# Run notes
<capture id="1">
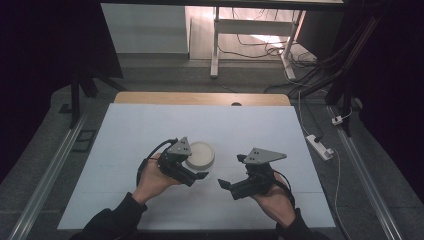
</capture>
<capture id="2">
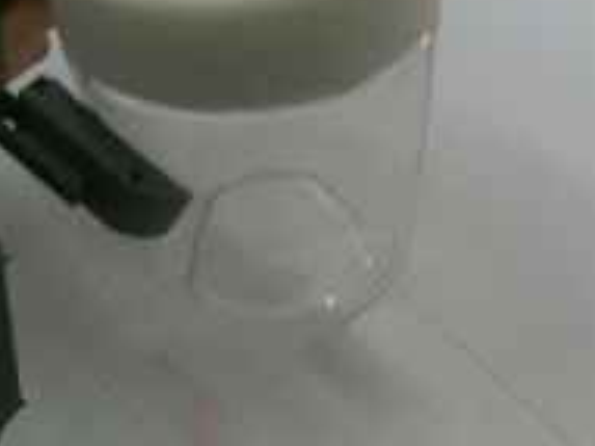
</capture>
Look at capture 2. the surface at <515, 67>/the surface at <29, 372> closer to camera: The surface at <29, 372>
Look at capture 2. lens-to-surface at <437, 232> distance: 29.9 centimetres
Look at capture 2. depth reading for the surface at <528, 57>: 37.6 centimetres
